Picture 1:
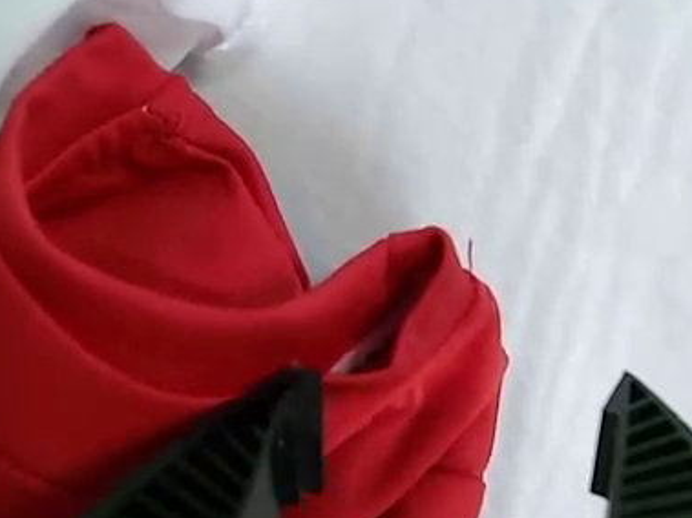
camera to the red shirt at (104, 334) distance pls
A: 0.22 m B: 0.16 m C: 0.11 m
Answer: C
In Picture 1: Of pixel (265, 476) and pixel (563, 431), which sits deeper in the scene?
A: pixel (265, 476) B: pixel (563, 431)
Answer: B
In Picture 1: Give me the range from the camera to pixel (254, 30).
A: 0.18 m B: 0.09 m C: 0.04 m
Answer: A
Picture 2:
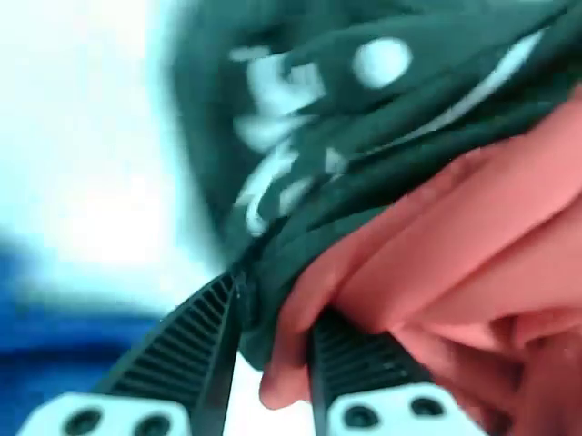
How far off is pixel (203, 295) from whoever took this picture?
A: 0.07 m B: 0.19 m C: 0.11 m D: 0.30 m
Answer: C
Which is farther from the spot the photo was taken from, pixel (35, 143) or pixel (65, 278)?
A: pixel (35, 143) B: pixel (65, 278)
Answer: B
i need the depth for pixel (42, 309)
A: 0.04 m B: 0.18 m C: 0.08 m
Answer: B
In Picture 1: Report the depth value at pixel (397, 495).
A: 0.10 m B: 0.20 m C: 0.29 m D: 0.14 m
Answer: D
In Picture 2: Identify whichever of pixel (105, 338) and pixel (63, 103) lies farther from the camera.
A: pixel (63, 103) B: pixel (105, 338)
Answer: B
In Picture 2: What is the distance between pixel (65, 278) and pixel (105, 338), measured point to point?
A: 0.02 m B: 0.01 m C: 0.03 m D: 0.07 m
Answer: C
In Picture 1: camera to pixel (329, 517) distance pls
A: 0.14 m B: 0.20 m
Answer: A
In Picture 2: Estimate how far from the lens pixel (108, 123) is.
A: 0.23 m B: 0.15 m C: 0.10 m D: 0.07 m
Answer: B
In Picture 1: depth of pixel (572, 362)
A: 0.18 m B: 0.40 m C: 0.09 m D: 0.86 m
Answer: A
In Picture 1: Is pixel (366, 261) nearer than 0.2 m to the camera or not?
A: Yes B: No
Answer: A
